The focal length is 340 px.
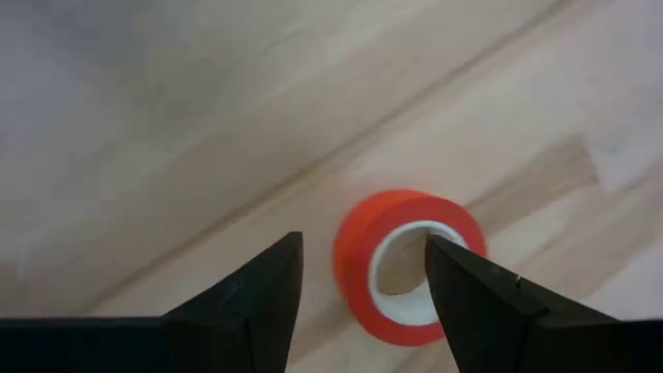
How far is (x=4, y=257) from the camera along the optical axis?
0.113 metres

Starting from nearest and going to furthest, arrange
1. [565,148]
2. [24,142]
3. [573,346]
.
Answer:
1. [573,346]
2. [24,142]
3. [565,148]

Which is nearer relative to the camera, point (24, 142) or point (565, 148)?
point (24, 142)

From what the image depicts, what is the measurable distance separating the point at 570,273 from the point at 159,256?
0.187 meters

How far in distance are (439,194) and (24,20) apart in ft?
0.522

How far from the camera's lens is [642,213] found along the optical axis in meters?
0.169

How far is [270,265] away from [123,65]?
0.292 ft

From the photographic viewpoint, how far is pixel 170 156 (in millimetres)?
120

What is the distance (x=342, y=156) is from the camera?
5.25 inches

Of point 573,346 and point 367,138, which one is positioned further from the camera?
point 367,138

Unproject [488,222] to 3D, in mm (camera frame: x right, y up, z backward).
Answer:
(70, -15, -151)

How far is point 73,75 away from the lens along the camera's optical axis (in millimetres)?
111

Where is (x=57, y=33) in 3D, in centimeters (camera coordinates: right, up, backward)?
(-9.0, 5.1, -10.8)

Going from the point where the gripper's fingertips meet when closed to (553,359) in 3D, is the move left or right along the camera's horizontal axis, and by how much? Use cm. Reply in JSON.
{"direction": "right", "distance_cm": 2.4}

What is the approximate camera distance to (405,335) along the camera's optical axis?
0.401 ft

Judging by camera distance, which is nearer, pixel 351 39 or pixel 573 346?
pixel 573 346

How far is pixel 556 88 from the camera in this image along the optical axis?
150 millimetres

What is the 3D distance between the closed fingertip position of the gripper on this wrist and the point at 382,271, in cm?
3.7

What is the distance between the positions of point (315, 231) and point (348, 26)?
0.264 feet

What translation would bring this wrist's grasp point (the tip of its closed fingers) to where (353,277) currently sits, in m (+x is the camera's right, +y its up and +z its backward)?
(-0.003, -0.011, -0.006)

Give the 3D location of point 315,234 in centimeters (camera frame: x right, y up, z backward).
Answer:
(-0.8, -1.8, -13.5)

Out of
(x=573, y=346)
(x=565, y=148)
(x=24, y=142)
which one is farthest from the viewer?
(x=565, y=148)

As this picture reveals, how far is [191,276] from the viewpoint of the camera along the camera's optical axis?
0.416 feet

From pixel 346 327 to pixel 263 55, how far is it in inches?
4.50

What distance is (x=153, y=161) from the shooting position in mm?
119

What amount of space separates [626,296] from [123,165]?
0.795ft

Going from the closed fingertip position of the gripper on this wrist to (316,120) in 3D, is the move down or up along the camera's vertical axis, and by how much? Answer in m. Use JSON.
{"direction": "up", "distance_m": 0.045}
